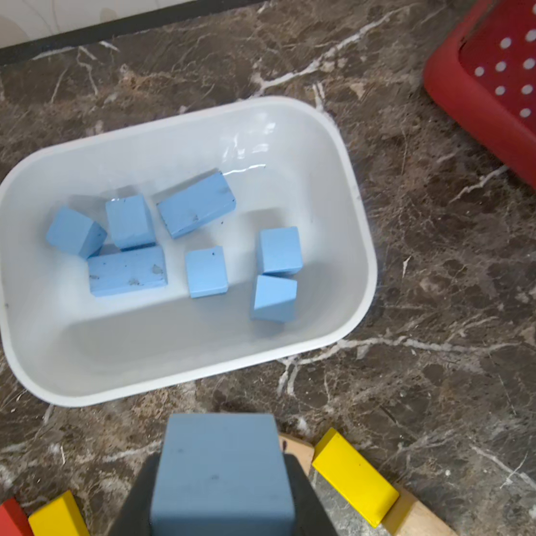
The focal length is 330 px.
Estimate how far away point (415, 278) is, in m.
0.272
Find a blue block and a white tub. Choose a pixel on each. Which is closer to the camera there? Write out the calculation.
Blue block: at (219, 467), depth ≈ 7.6 cm
White tub: at (40, 351), depth ≈ 22.1 cm
Depths: 7.6 < 22.1
Answer: blue block
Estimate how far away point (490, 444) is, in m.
0.254
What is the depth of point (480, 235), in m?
0.276
